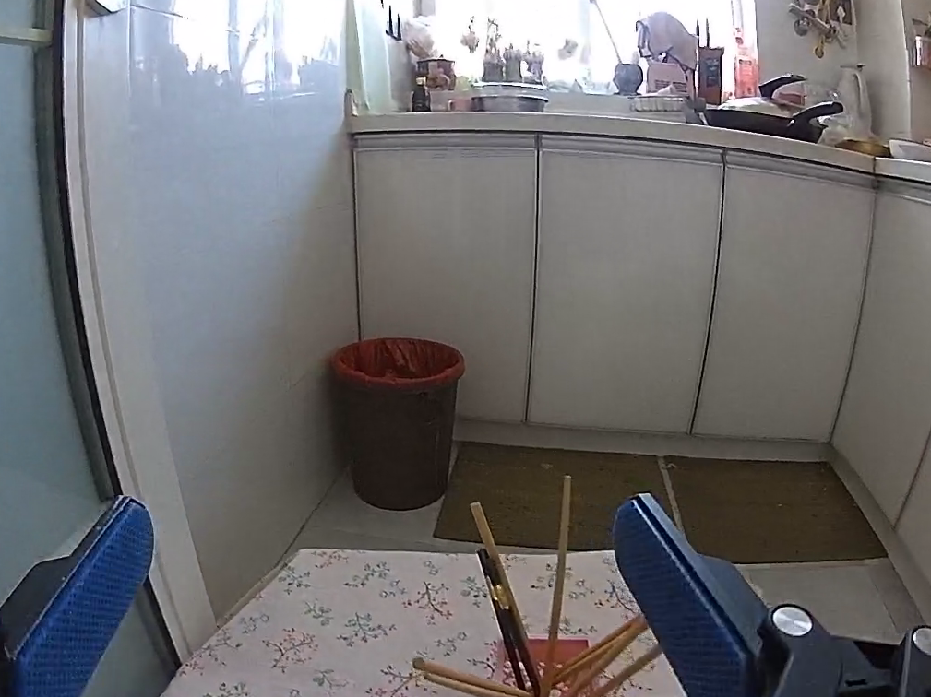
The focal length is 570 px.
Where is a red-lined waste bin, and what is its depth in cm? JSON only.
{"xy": [399, 385], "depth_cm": 101.4}
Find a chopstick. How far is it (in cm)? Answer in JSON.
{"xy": [420, 664], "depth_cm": 26.8}
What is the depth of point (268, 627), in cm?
51.9
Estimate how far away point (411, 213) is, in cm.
119.9
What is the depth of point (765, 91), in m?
1.099
